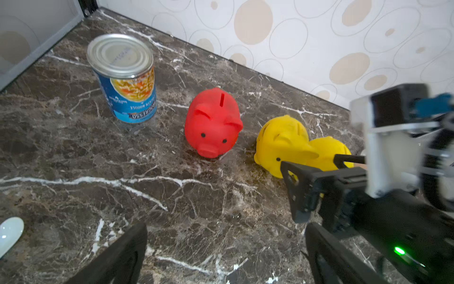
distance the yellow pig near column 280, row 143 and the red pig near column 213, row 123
0.124 meters

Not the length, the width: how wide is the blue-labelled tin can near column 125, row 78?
0.085 meters

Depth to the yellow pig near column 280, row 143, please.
0.280 meters

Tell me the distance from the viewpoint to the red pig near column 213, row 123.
0.250 meters

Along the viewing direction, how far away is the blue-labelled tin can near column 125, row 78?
0.224 meters

